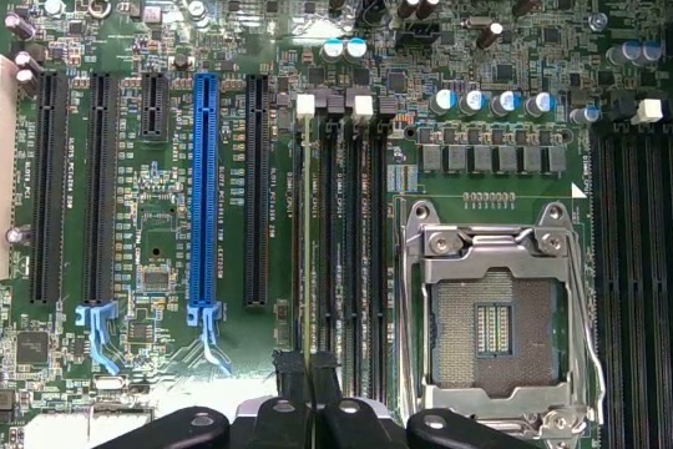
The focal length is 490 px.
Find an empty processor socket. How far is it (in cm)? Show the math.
Position in the image: (496, 317)
Endpoints: (499, 225), (502, 422)
Size in pixels = √((502 − 499)² + (422 − 225)²) = 197 px
True size ≈ 7.8 cm
Distance from the camera = focal length × true size ÷ size in pixels = 490 × 7.8 ÷ 197 = 19.4 cm
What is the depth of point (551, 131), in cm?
20.7
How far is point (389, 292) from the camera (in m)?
0.198
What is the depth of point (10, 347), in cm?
19.3
